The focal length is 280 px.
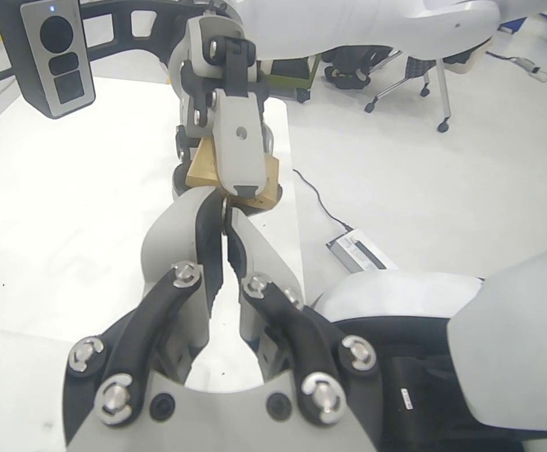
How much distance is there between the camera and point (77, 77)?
137 millimetres

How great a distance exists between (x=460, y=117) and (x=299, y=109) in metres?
1.309

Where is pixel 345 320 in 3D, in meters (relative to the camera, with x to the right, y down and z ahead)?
(0.165, 0.218, 0.673)

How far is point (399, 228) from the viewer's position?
54.79 inches

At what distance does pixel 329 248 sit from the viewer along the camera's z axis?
1.197 metres

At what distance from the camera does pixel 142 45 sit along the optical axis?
18.0 cm

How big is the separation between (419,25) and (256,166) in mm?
312

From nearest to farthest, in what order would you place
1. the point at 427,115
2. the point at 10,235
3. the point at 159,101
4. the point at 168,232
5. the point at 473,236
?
1. the point at 168,232
2. the point at 10,235
3. the point at 159,101
4. the point at 473,236
5. the point at 427,115

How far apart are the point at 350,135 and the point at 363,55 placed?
61.7cm

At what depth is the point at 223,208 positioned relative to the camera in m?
0.124

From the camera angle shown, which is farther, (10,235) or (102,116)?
(102,116)

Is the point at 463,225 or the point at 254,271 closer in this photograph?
the point at 254,271

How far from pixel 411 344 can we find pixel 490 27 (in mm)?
681

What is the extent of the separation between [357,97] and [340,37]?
2.018 m

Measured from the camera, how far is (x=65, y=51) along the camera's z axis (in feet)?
0.403

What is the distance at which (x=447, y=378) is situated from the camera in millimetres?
682

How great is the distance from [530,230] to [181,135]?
6.643 ft

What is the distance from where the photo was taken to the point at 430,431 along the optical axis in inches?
24.31

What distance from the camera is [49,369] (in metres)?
0.251

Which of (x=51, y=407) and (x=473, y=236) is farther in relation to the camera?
(x=473, y=236)

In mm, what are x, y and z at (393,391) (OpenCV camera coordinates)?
(276, 380, 679)

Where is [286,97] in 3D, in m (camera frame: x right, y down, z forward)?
(0.092, -0.879, 1.876)

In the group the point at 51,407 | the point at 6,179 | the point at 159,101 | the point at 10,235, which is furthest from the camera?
the point at 159,101
